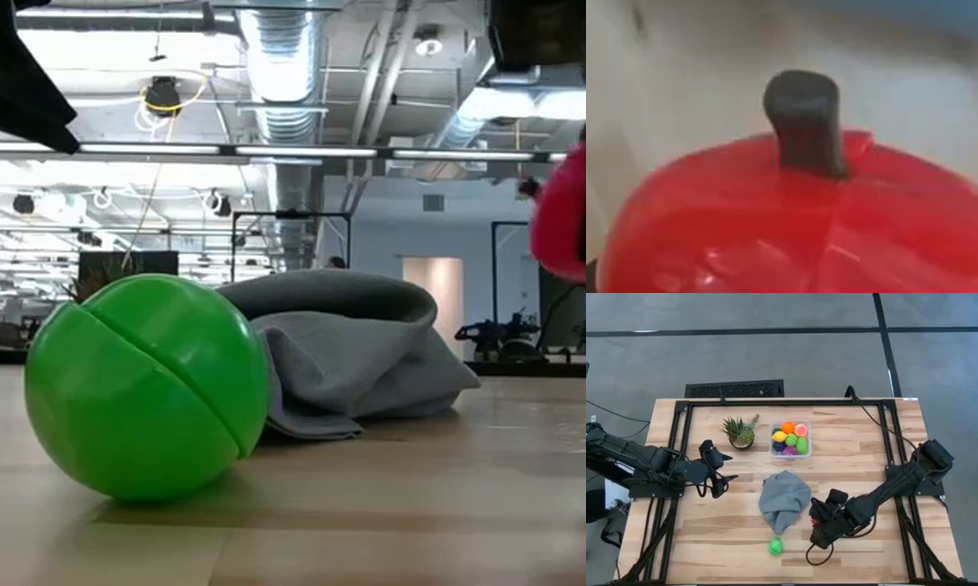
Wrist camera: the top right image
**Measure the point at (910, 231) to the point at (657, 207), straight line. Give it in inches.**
About 1.0 in, straight-line.

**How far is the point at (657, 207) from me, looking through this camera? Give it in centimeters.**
6.8 cm, roughly.

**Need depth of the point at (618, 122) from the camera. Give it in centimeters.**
It's about 17.6 cm away.

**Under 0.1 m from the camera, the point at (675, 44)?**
Nope.

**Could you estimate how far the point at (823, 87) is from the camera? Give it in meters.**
About 0.066 m.

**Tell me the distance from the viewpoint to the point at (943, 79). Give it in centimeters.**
I'd say 17.7 cm.

